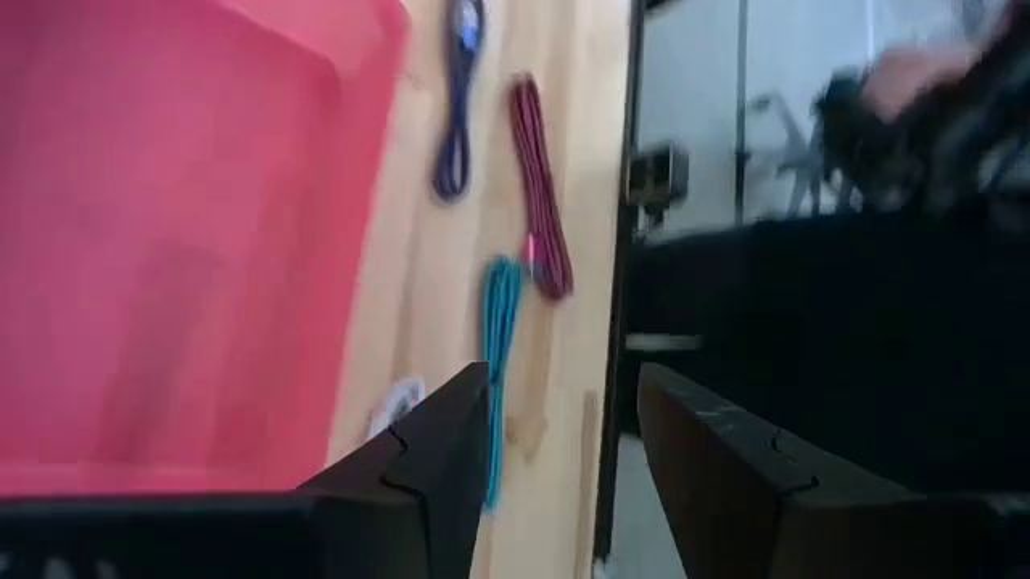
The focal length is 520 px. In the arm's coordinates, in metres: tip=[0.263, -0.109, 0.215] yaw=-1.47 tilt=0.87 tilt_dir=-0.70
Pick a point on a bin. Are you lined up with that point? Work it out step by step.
Bin: pixel (177, 242)
Spot straight below the gripper: (287, 398)
Offset right in the image ≈ -0.054 m
Offset up in the image ≈ 0.068 m
Image right, in the arm's axes = (cos(yaw), sin(yaw)) = (cos(-1.47), sin(-1.47)) = (0.101, -0.995)
Image up, in the arm's axes = (-sin(yaw), cos(yaw)) = (0.995, 0.101)
Move = offset right · image right + offset up · image up = -0.054 · (0.101, -0.995) + 0.068 · (0.995, 0.101) = (0.062, 0.061) m
Goal = tip + move = (0.263, -0.109) + (0.062, 0.061) = (0.325, -0.048) m
Distance to move = √(0.062² + 0.061²) = 0.087 m
Lined up (within 0.02 m)? 0.087 ≥ 0.02, so no
